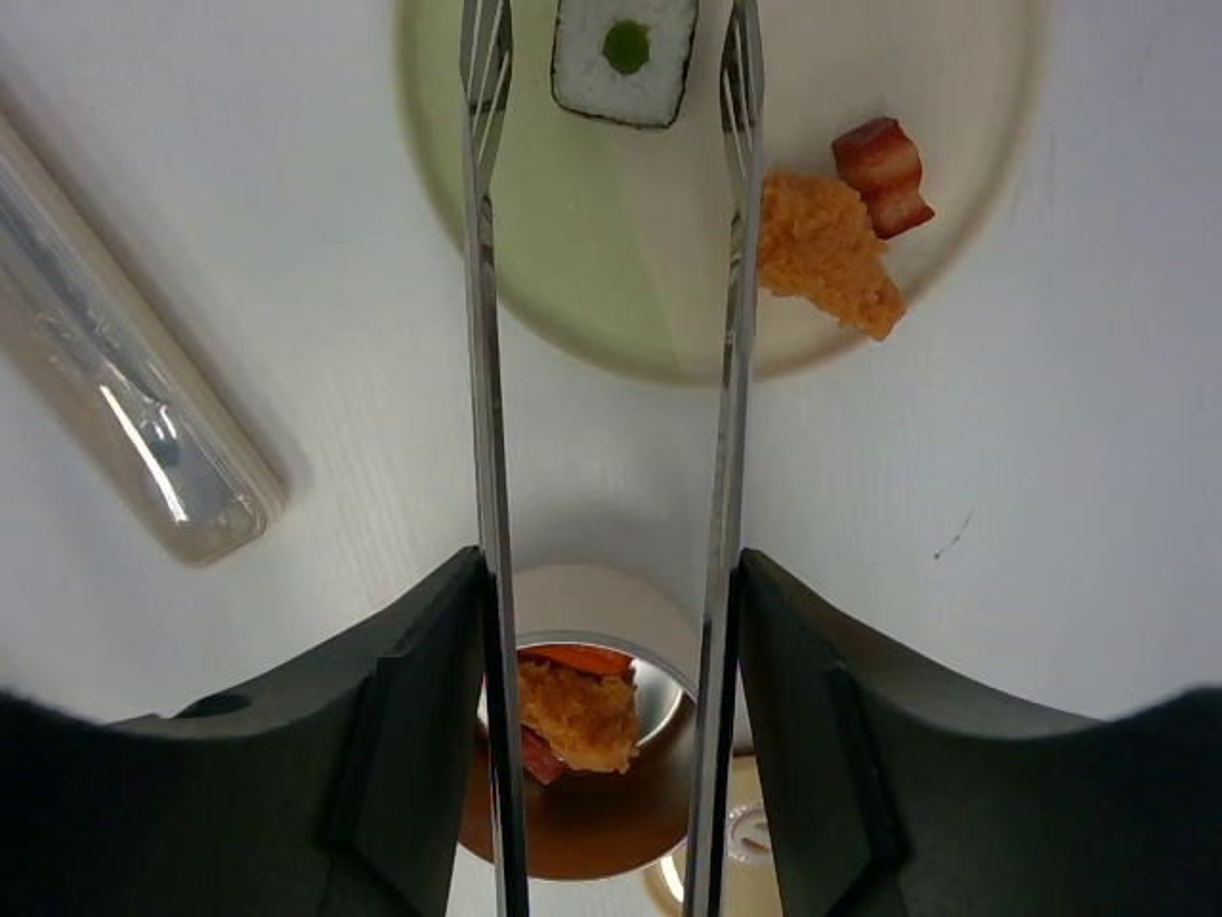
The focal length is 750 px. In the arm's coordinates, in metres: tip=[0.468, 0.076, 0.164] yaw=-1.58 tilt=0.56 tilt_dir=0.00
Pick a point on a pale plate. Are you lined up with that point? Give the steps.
Pale plate: pixel (613, 214)
Going straight down, the gripper lands at: (616, 400)
Offset right in the image: about -0.001 m
Offset up in the image: about 0.069 m
Image right, in the arm's axes = (cos(yaw), sin(yaw)) = (cos(-1.58), sin(-1.58)) = (-0.009, -1.000)
Image up, in the arm's axes = (-sin(yaw), cos(yaw)) = (1.000, -0.009)
Move = offset right * image right + offset up * image up = -0.001 * (-0.009, -1.000) + 0.069 * (1.000, -0.009) = (0.069, 0.000) m
Goal = tip + move = (0.468, 0.076) + (0.069, 0.000) = (0.537, 0.076) m
Length of the move = sqrt(0.069^2 + 0.000^2) = 0.069 m
Lined up (within 0.02 m)? 0.069 >= 0.02, so no
